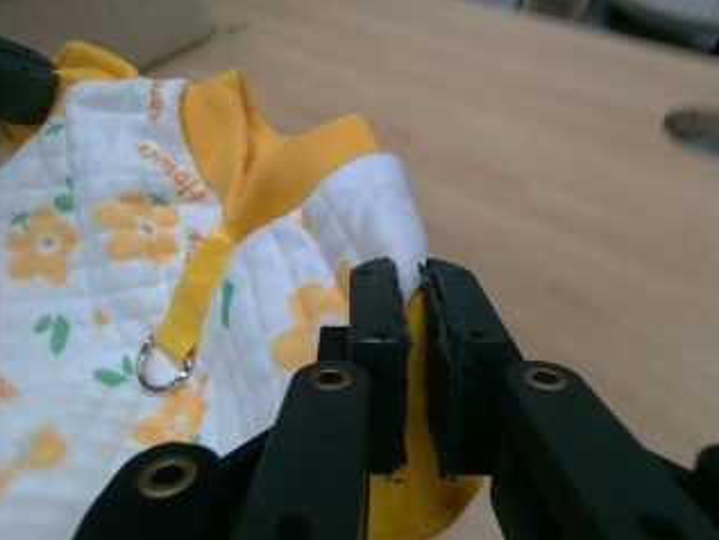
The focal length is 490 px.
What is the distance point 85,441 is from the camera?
5.99 inches

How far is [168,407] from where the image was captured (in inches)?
6.22

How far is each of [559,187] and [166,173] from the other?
0.182 meters

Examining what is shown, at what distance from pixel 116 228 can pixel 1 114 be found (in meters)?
0.063

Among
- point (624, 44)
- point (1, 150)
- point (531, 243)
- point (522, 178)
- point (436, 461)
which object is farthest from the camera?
point (624, 44)

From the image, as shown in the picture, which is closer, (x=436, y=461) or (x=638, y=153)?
(x=436, y=461)

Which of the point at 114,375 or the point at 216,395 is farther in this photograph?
the point at 114,375

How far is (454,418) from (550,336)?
12.6 centimetres

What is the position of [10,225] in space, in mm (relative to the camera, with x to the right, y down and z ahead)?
(-135, -17, 190)

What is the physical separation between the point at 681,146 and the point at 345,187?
0.228m

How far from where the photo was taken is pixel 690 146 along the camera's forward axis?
0.861 feet

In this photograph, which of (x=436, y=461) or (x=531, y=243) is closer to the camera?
(x=436, y=461)

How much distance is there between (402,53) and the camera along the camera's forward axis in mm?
343

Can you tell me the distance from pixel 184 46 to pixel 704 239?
343 millimetres

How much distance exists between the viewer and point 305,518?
48 mm

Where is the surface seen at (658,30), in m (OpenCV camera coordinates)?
(0.917, -0.733, 1.488)

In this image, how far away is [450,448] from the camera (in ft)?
0.261

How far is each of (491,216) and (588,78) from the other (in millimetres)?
151

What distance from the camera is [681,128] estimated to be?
0.898 ft

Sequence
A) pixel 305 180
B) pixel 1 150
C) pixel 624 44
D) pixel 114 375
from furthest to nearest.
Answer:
1. pixel 624 44
2. pixel 1 150
3. pixel 114 375
4. pixel 305 180

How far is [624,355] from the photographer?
183 mm

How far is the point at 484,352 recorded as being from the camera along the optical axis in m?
0.075

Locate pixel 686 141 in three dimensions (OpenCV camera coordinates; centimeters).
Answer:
(17.8, -7.0, 26.5)
